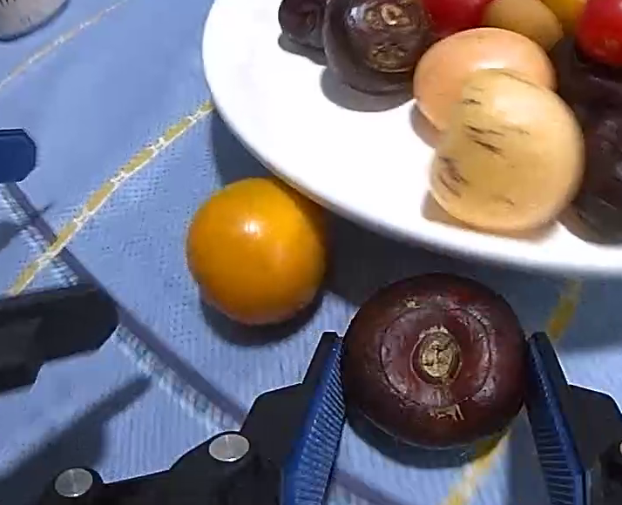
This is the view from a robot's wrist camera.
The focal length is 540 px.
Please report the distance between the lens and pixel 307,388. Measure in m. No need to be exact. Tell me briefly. From the lens, pixel 307,388 is about 0.10 meters away.
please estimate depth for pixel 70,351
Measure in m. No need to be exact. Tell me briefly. The depth of pixel 70,351 is 0.11 meters.
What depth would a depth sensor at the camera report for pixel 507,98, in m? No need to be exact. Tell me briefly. The depth of pixel 507,98 is 0.12 meters.
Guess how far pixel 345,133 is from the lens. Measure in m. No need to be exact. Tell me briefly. From the lens, pixel 345,133 is about 0.18 meters away.
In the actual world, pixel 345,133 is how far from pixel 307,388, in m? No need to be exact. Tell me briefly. The Euclidean distance from pixel 345,133 to pixel 307,388 measures 0.10 meters.
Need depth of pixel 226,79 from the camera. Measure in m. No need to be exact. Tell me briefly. Pixel 226,79 is at a depth of 0.16 meters.
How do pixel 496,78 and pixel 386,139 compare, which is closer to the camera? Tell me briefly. Of pixel 496,78 and pixel 386,139, the lower depth value goes to pixel 496,78.
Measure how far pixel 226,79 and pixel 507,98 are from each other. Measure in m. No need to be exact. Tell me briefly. The actual distance between pixel 226,79 and pixel 507,98 is close to 0.09 meters.
